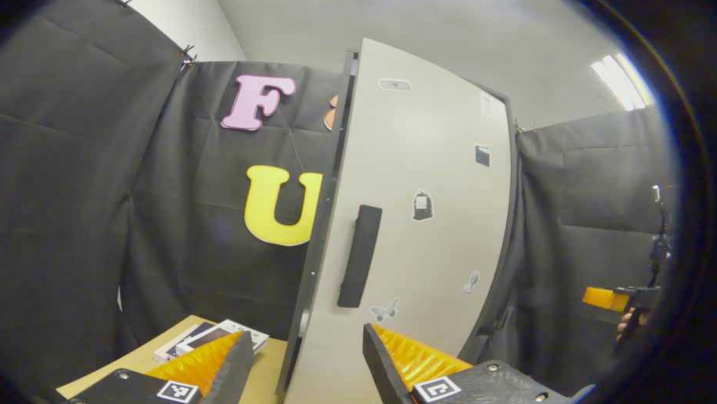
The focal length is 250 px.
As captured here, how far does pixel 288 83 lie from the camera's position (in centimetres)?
104.7

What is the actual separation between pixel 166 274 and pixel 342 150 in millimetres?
961

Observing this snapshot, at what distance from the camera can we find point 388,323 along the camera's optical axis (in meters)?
0.39

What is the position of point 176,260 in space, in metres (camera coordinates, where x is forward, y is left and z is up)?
(0.798, 0.746, -0.278)

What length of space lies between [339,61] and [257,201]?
2.53m

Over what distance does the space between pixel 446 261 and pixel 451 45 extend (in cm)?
258.9

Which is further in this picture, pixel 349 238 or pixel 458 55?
pixel 458 55

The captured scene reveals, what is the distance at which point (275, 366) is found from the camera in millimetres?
636

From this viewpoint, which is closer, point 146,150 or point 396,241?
point 396,241

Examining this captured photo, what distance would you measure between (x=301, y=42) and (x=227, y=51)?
0.87m

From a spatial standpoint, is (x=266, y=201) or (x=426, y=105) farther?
(x=266, y=201)

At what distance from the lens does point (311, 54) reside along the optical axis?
8.135 ft

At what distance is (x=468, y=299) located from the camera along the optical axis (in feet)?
1.42

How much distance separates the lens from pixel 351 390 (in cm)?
35.9

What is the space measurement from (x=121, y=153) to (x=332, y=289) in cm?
104.0

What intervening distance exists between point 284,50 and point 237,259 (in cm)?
287.8

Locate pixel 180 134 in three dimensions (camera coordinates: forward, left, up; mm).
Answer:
(860, 778, 362)

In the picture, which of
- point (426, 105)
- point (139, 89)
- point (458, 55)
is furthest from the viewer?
point (458, 55)

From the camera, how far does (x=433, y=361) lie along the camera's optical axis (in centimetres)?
9.4

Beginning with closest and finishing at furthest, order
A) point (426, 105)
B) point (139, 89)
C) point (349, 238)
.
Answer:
point (349, 238)
point (426, 105)
point (139, 89)

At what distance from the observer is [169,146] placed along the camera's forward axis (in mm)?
829

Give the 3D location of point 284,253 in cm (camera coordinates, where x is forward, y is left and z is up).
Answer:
(91.5, 28.3, -23.2)

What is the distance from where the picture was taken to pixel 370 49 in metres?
0.41
